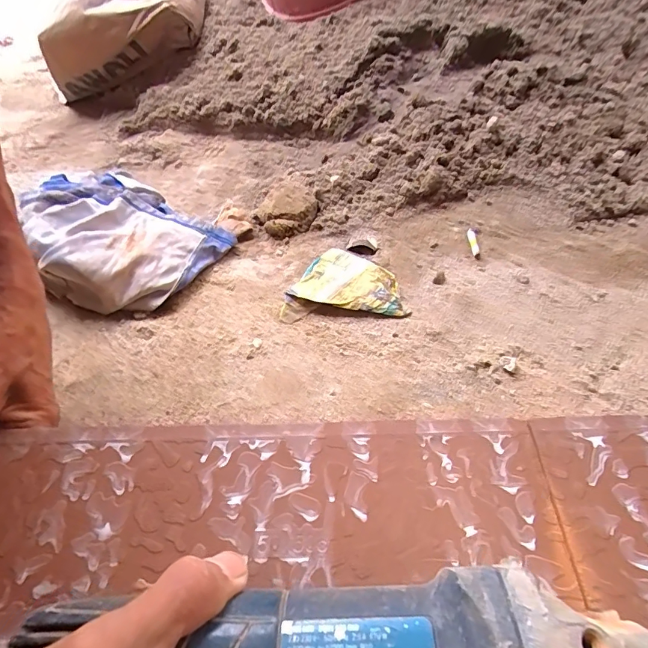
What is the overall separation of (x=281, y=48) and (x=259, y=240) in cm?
42.3

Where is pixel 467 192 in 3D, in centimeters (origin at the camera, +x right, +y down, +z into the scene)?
(19.9, -18.2, 60.3)

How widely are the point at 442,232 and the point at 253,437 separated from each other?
1.303ft

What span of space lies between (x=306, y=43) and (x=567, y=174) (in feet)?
1.616

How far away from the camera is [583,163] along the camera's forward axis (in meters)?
0.622

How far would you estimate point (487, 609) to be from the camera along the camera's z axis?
15.7cm

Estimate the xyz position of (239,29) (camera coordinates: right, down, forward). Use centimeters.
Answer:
(-16.2, -56.7, 84.1)

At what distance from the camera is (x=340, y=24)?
0.757 m

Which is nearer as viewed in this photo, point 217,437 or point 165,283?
point 217,437

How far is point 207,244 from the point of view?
556 mm

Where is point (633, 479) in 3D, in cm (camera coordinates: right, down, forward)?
(19.7, 9.9, 27.8)

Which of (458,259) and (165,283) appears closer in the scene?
(165,283)

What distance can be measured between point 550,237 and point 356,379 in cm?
34.4

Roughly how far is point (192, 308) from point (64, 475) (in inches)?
9.34

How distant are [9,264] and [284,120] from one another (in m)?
0.546

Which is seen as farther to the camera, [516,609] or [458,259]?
[458,259]

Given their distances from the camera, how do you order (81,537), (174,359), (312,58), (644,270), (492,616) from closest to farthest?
(492,616), (81,537), (174,359), (644,270), (312,58)

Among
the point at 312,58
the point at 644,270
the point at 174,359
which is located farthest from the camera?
the point at 312,58

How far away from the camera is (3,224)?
321mm

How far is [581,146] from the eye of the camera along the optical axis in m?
0.628

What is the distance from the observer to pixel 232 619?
16.8 centimetres

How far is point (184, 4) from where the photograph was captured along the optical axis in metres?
0.823

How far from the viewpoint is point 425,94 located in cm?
66.4
